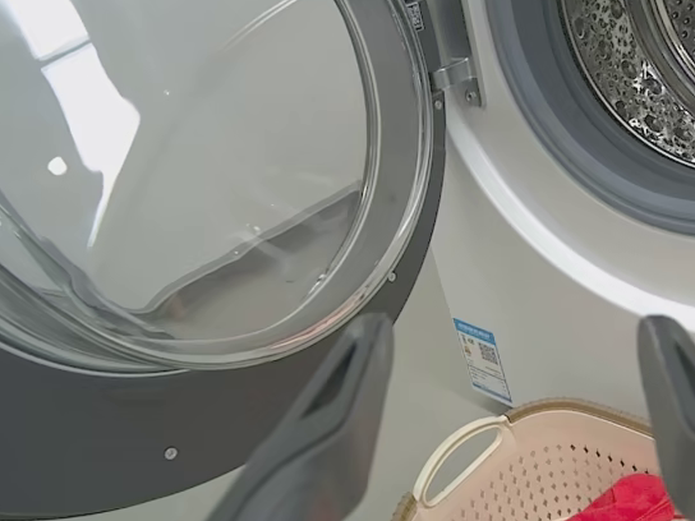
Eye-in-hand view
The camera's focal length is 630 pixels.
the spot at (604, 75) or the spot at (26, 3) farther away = spot at (604, 75)
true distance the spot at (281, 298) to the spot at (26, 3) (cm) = 19.6
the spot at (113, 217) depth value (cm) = 35.9
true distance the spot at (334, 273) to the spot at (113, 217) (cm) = 12.9
